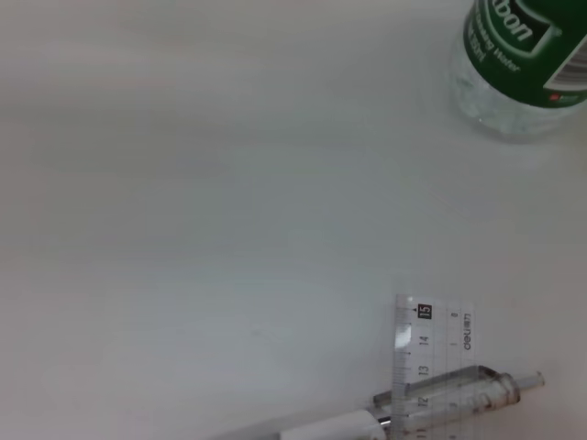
How far from the pen at (449,393) is the spot at pixel (228,260) in cm? Return JSON. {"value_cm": 9.2}
How far into the scene is the ruler at (431,342), counting from the camera in cm? Return JSON. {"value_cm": 20.4}
Between the spot at pixel (505,401) and the spot at pixel (274,58), which is nearer the lens? Return JSON. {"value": "spot at pixel (505,401)"}
What distance is the pen at (449,393) from the camera at in cm? Return JSON. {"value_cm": 19.4}
Figure out whether the spot at pixel (211,422) or the spot at pixel (300,79) is nearer the camera. Return JSON. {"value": "spot at pixel (211,422)"}
need distance the ruler at (431,342) to the spot at pixel (211,422)
Report lengths in cm. Return JSON. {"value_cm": 8.3}
